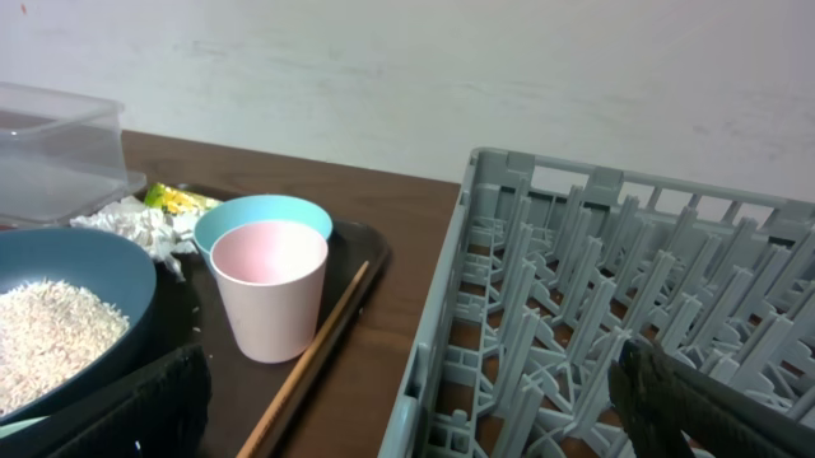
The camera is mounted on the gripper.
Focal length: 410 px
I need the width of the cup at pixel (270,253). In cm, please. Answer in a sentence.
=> To grasp the cup at pixel (270,253), the gripper must open about 6.2 cm.
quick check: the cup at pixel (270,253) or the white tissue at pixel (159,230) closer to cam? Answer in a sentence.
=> Looking at the cup at pixel (270,253) and the white tissue at pixel (159,230), the camera sits closer to the cup.
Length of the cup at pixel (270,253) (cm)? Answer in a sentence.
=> Lengthwise, the cup at pixel (270,253) comes in at around 9.9 cm.
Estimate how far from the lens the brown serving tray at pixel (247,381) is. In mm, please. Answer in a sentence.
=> The brown serving tray at pixel (247,381) lies at roughly 280 mm from the camera.
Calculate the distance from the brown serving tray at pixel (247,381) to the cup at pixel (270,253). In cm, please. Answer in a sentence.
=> The direct distance between the brown serving tray at pixel (247,381) and the cup at pixel (270,253) works out to 8.9 cm.
